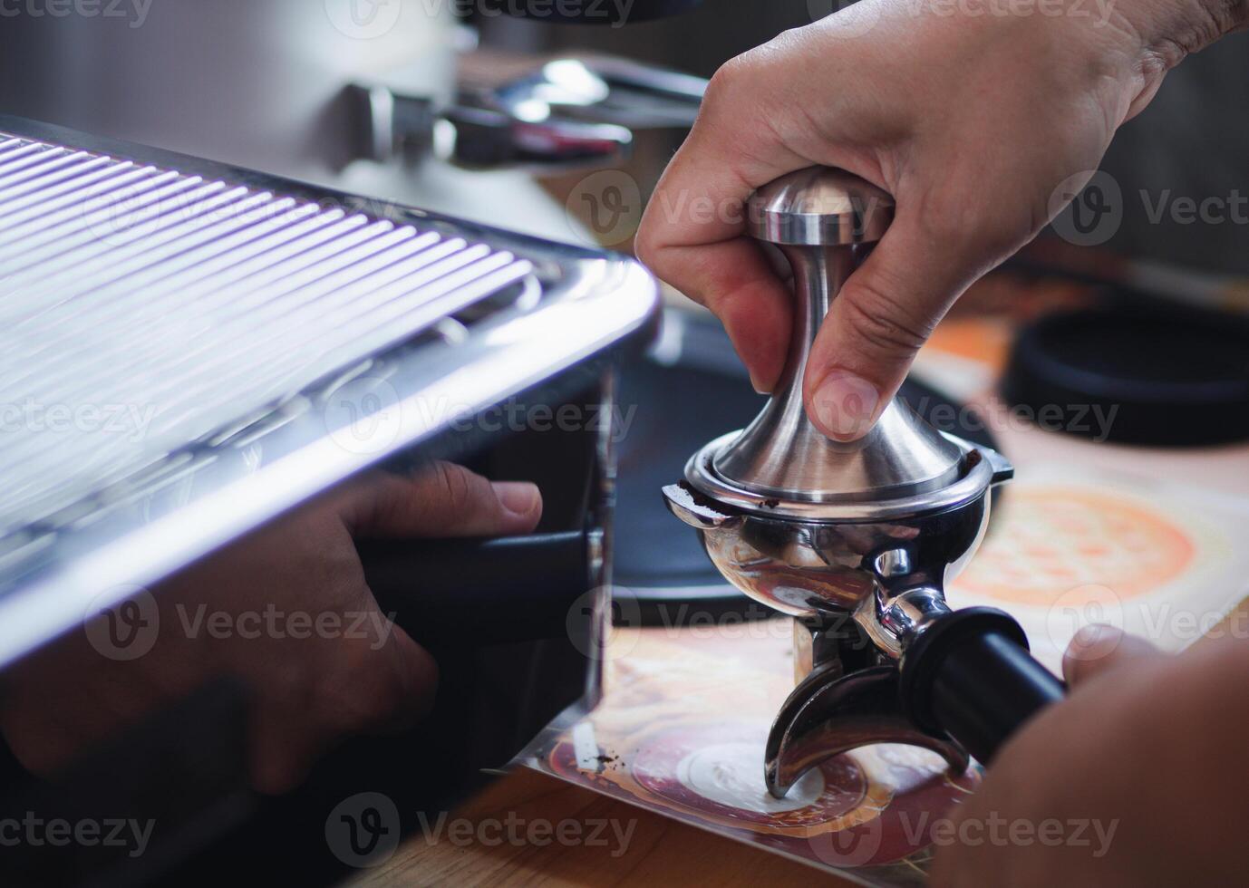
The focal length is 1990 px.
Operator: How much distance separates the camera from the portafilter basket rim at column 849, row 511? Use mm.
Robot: Its depth is about 464 millimeters.
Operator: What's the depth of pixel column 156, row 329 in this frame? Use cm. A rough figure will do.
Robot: Estimated at 47 centimeters.
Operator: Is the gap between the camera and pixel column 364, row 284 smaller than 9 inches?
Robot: Nope
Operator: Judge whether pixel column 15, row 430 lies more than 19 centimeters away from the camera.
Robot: Yep
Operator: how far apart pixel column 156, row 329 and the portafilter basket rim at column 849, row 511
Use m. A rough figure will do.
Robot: I'd say 0.17 meters.
